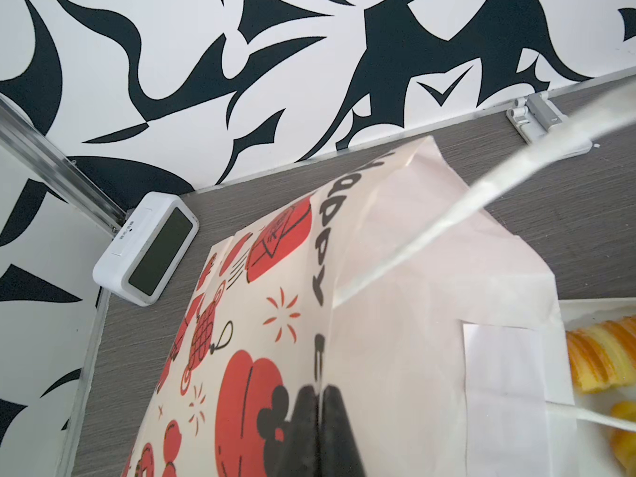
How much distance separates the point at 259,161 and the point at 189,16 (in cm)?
21.8

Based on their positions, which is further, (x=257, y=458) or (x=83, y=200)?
(x=83, y=200)

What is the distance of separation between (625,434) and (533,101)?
0.40m

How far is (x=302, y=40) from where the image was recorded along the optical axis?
0.40m

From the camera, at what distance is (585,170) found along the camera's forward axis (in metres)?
0.41

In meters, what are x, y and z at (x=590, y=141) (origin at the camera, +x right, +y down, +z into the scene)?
(0.365, -0.121, 0.421)

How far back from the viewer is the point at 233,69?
16.41 inches

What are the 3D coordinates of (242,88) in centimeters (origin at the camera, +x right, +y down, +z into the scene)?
(-10.6, -19.8, 43.8)

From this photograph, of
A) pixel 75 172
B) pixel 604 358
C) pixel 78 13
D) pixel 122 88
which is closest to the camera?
pixel 604 358

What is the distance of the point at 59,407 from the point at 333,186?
1.654 feet

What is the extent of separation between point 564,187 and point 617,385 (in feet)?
0.74

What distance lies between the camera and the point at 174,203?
423mm

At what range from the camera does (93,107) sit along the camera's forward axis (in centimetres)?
41.9

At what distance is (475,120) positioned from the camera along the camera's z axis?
49.2 centimetres

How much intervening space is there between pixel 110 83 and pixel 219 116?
13.9 cm

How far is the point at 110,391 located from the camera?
0.38m

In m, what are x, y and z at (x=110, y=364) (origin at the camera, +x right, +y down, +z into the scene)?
(-0.260, 0.147, 0.398)

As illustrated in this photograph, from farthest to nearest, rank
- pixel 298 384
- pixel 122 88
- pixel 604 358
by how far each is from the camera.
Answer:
1. pixel 122 88
2. pixel 604 358
3. pixel 298 384

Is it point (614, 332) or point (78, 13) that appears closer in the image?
point (614, 332)

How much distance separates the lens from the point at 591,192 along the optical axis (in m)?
0.40

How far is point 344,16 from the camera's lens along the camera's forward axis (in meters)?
0.39

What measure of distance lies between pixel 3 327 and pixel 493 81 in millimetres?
737

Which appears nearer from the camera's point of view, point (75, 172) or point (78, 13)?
point (78, 13)
